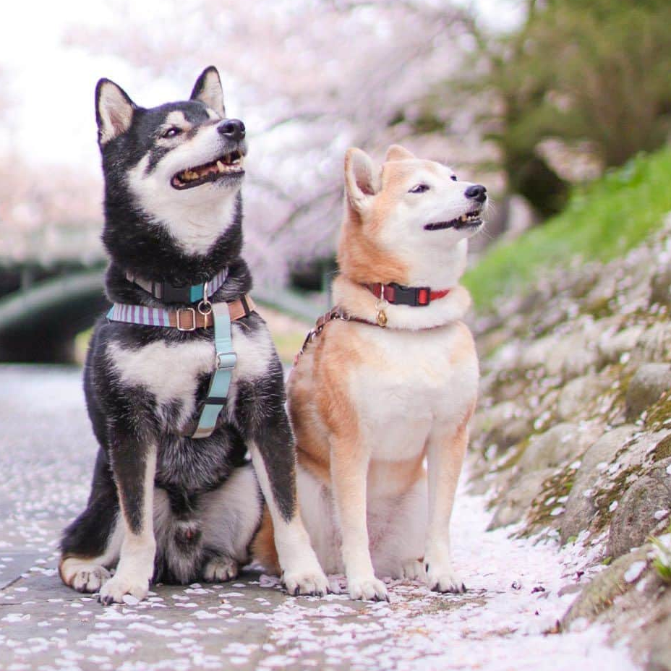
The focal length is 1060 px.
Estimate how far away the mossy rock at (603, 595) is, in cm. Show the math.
Opposite edges: (559, 630), (646, 550)
Actual size ≈ 29.3 cm
Size in the image = √((646 − 559)² + (630 − 550)²) = 118 px
Distance = focal length × actual size ÷ size in the image = 1060 × 29.3 ÷ 118 = 263.2 cm
